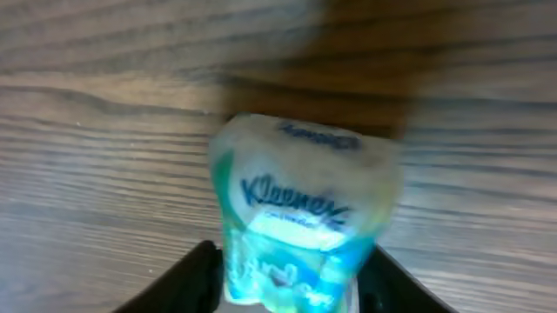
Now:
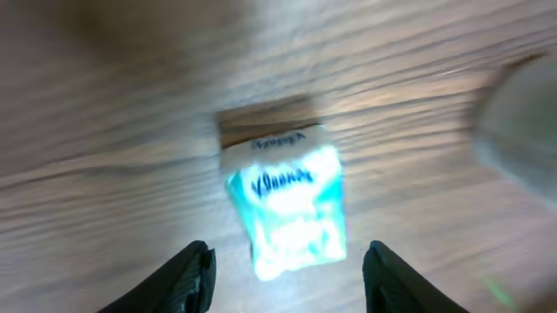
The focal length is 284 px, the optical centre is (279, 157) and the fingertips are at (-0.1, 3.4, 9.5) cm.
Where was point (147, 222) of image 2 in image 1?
[115, 175]
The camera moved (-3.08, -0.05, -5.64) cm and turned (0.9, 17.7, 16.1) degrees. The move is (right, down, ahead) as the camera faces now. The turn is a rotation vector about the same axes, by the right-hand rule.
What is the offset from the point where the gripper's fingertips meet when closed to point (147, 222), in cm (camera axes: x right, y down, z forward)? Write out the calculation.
Match in image 1: (115, 175)
Lens distortion: small
With the camera's turn undone = (115, 175) rotated by (-0.9, -17.7, -16.1) degrees = (-15, 257)
Disparity in x = -15 − 147 = -162 px
Pixels from centre = -15 − 279 = -294 px
Depth = (focal length × move right − pixels from centre × move ahead) ÷ disparity = (284 × (-3.08) − (-294) × (-5.64)) ÷ (-162) = (-874.72 − 1658.16) ÷ (-162) = -2532.88 ÷ (-162) = 15.6 cm
Right of the camera = (x − centre x) × depth ÷ focal length = (147 − 279) × 15.6 ÷ 284 = -7.3 cm
Down from the camera = (y − centre y) × depth ÷ focal length = (222 − 157) × 15.6 ÷ 284 = 3.6 cm
From the fingertips = (right, down, depth) − fingertips = (-7.3, 3.6, 15.6) − (-0.1, 3.4, 9.5) = (-7.2, 0.2, 6.1) cm
Would closing now pinch that exact spot? no
